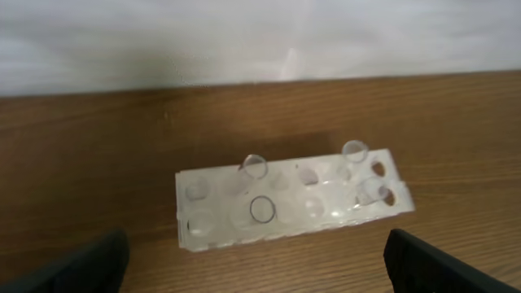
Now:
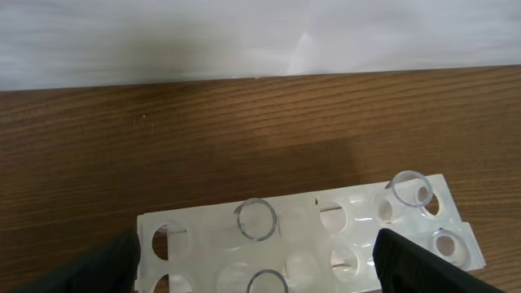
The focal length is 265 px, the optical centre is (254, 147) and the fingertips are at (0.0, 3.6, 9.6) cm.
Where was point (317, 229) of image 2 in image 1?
[297, 182]
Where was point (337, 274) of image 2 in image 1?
[310, 214]
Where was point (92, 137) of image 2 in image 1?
[126, 130]
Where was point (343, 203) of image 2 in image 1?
[316, 168]
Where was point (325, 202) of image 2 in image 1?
[303, 167]
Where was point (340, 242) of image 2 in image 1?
[313, 194]
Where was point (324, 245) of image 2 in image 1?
[301, 194]
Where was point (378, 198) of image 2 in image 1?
[342, 168]
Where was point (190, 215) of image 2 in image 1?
[211, 173]
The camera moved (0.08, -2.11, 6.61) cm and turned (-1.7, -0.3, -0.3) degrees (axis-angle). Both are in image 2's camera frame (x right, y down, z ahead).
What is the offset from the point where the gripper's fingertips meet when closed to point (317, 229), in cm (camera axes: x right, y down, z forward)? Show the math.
Same point in image 1: (297, 182)
Lens distortion: small
Without the rotation = (297, 182) rotated by (1.7, 0.3, 0.3) degrees = (298, 174)
Shift in y = 174 - 229 = -55 px
Pixels from centre = 174 - 147 = 27 px
Depth = (focal length * move down - pixels from centre * move ahead) / shift = (265 * (-2.11) - 27 * 6.61) / (-55) = (-559.15 - 178.47) / (-55) = -737.62 / (-55) = 13.4 cm
Right of the camera = (x - centre x) * depth / focal length = (317 - 254) * 13.4 / 265 = 3.2 cm
Down from the camera = (y - centre y) * depth / focal length = (229 - 147) * 13.4 / 265 = 4.1 cm
Offset = (right, down, depth) - fingertips = (3.2, 4.1, 13.4) - (0.0, 3.6, 9.6) = (3.2, 0.5, 3.8) cm
Between the fingers? no
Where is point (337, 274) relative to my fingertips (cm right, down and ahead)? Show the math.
Same point in image 1: (310, 214)
Lens distortion: small
Without the rotation = (310, 214) rotated by (1.7, 0.3, 0.3) degrees = (311, 206)
Shift in y = 206 - 274 = -68 px
Pixels from centre = 206 - 147 = 59 px
Depth = (focal length * move down - pixels from centre * move ahead) / shift = (265 * (-2.11) - 59 * 6.61) / (-68) = (-559.15 - 389.99) / (-68) = -949.14 / (-68) = 14.0 cm
Right of the camera = (x - centre x) * depth / focal length = (337 - 254) * 14.0 / 265 = 4.4 cm
Down from the camera = (y - centre y) * depth / focal length = (274 - 147) * 14.0 / 265 = 6.7 cm
Offset = (right, down, depth) - fingertips = (4.4, 6.7, 14.0) - (0.0, 3.6, 9.6) = (4.4, 3.1, 4.4) cm
Between the fingers? no
